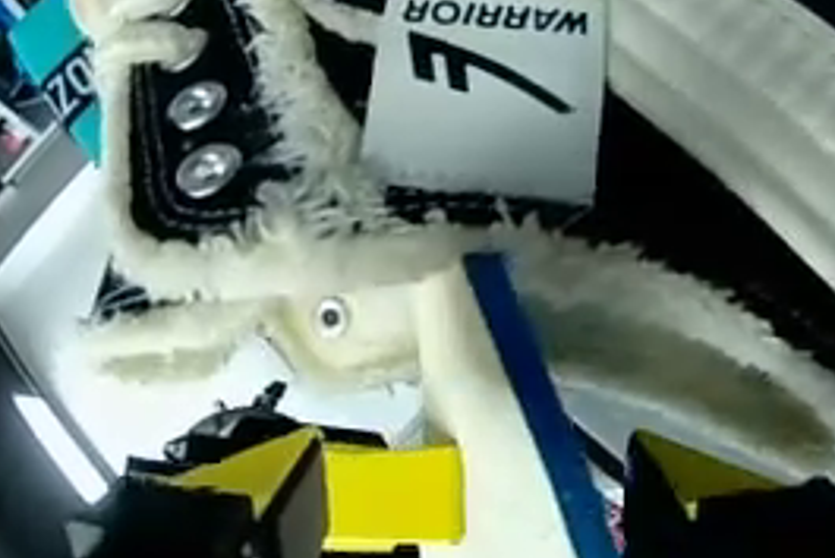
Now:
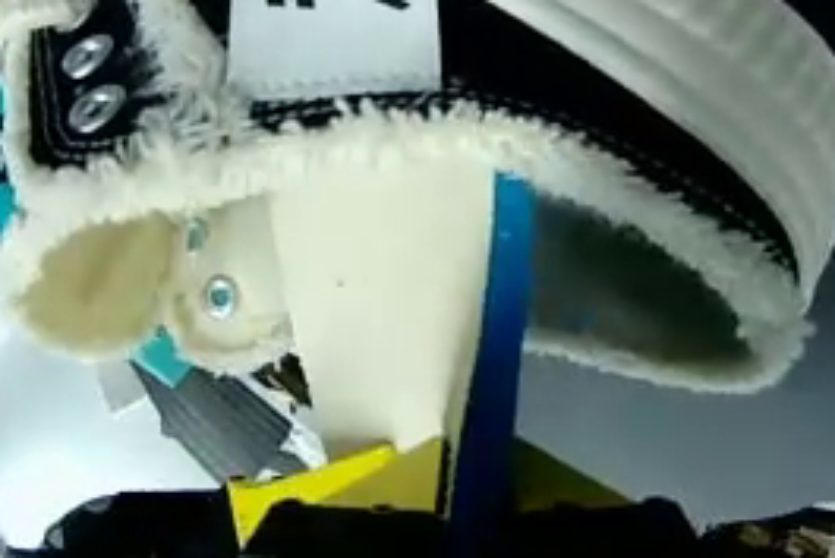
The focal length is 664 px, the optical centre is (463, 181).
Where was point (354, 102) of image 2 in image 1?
[504, 231]
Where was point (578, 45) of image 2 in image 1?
[748, 193]
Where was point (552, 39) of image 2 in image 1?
[721, 180]
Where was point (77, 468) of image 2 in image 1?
hidden
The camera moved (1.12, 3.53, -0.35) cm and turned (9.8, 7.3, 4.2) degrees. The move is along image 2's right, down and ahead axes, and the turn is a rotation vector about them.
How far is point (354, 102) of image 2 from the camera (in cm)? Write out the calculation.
Same point in image 1: (504, 231)
Lens distortion: small
Without the rotation = (504, 231) rotated by (-9.8, -7.3, -4.2) degrees = (427, 348)
Shift in y = 348 - 102 = 246 px
Pixels from centre = 348 - 181 = 167 px
Depth = (focal length · move down - pixels from centre · move ahead) / shift = (664 · 3.53 - 167 · (-0.35)) / 246 = (2343.92 - (-58.45)) / 246 = 2402.37 / 246 = 9.8 cm
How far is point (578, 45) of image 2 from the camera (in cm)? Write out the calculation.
Same point in image 1: (748, 193)
Lens distortion: too large to triangulate
Estimated depth ≈ 9.7 cm
